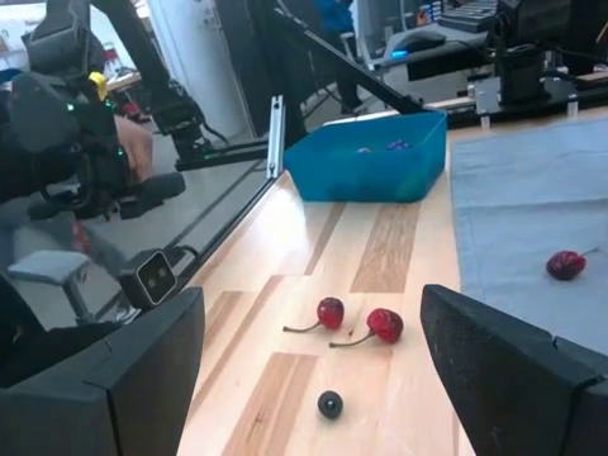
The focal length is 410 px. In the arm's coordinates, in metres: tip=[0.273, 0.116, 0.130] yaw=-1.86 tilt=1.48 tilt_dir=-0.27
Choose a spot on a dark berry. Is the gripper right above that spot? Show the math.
Dark berry: at (331, 404)
Spot straight below the gripper: below the image
Gap right in the image ≈ -0.009 m
Gap up in the image ≈ 0.091 m
Image right, in the arm's axes = (cos(yaw), sin(yaw)) = (cos(-1.86), sin(-1.86)) = (-0.285, -0.958)
Image up, in the arm's axes = (-sin(yaw), cos(yaw)) = (0.958, -0.285)
Move = gap right × image right + gap up × image up = -0.009 × (-0.285, -0.958) + 0.091 × (0.958, -0.285) = (0.090, -0.017) m
New position = tip + move = (0.273, 0.116) + (0.090, -0.017) = (0.363, 0.099) m
Distance to move = √(0.090² + (-0.017)²) = 0.092 m
Lined up (within 0.02 m)? 0.092 ≥ 0.02, so no
